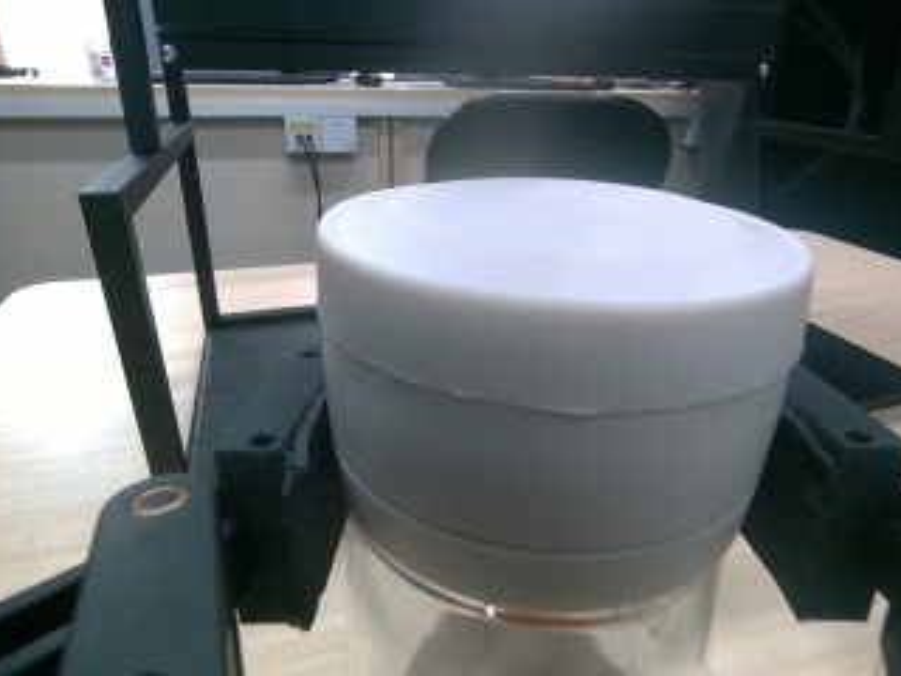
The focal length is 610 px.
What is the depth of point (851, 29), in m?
1.580
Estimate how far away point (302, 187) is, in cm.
172.1
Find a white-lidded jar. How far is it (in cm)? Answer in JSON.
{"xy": [561, 367], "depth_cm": 5.6}
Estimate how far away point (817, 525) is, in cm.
7.3
